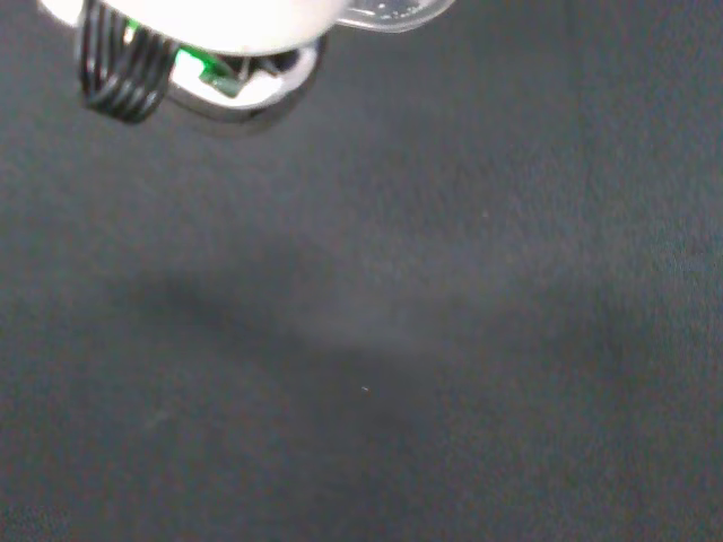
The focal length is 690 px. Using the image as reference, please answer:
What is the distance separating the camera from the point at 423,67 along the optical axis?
242mm

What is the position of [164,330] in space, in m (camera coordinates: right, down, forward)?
(-0.051, 0.015, 0.176)

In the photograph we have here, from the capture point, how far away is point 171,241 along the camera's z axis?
0.189 m

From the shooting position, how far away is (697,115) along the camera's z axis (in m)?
0.252

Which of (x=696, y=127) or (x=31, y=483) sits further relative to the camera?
(x=696, y=127)

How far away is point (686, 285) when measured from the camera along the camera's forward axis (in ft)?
0.693

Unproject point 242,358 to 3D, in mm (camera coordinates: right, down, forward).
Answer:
(-31, 22, 175)

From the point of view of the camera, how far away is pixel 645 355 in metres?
0.196

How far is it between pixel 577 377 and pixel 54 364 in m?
0.134

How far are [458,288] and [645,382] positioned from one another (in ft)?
0.187

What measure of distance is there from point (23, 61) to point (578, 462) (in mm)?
199

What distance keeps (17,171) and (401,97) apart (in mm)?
119

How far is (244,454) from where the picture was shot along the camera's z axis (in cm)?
16.3

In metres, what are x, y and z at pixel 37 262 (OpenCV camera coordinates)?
(-0.084, -0.002, 0.180)

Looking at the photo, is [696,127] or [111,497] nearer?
[111,497]

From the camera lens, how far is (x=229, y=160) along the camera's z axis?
0.207 meters

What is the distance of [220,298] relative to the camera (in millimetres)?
183

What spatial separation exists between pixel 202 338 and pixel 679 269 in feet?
0.473

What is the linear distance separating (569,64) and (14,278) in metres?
0.198

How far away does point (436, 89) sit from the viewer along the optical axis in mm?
237
